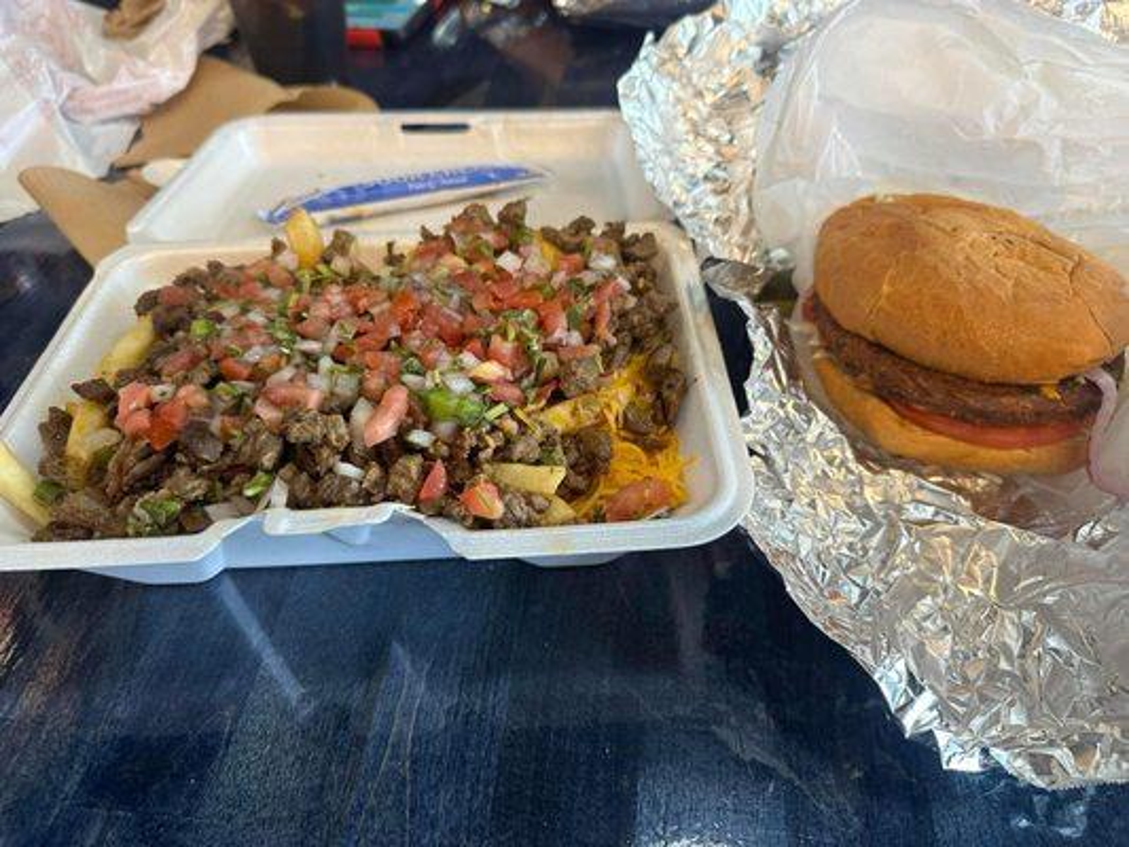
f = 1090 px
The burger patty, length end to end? About 10.6 cm
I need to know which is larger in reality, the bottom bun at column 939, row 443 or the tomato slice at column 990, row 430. The bottom bun
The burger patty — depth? About 41.4 cm
